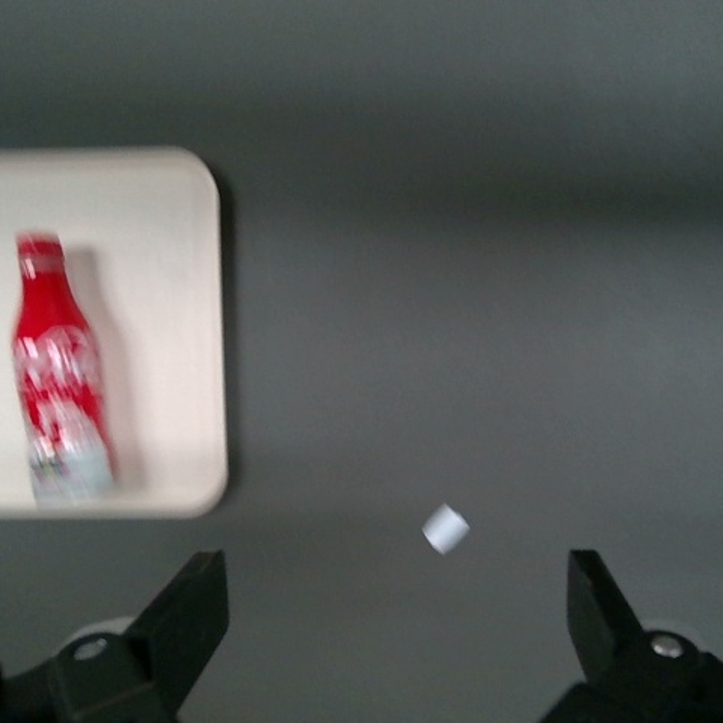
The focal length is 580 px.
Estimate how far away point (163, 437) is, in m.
0.445
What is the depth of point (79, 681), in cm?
8.8
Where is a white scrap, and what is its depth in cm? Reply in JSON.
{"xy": [446, 527], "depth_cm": 43.9}
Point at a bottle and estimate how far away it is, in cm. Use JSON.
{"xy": [57, 369], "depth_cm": 40.5}
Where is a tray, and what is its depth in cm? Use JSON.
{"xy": [166, 302], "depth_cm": 44.3}
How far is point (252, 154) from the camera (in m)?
0.438
